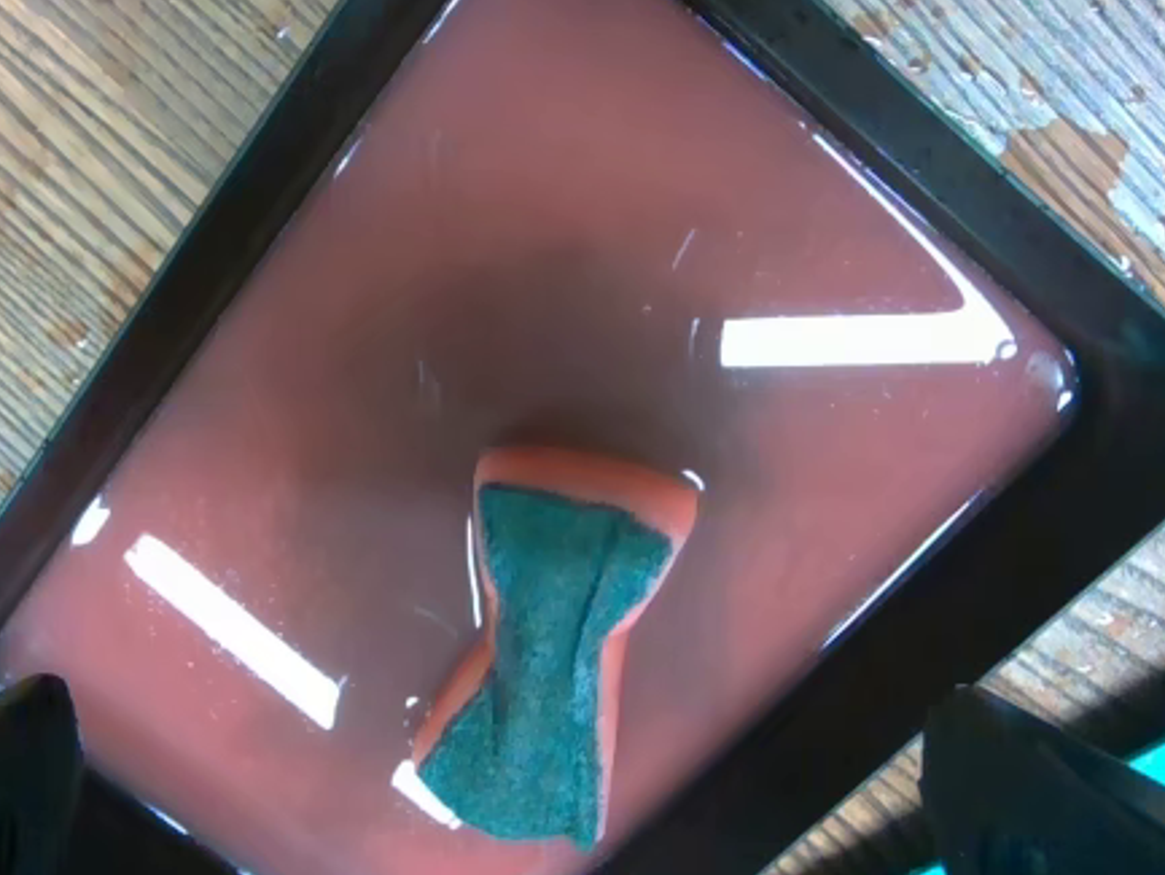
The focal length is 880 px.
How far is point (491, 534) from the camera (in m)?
0.20
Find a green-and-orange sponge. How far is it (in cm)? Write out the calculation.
Position in the image: (550, 658)
Edge pixels: (496, 838), (596, 455)
Span in pixels = sqrt((596 - 496)^2 + (838 - 455)^2) = 396 px
True span: about 9.8 cm
Depth = focal length * true span / span in pixels = 880 * 9.8 / 396 = 21.8 cm
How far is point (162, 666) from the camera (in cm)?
24.0
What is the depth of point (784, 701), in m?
0.23
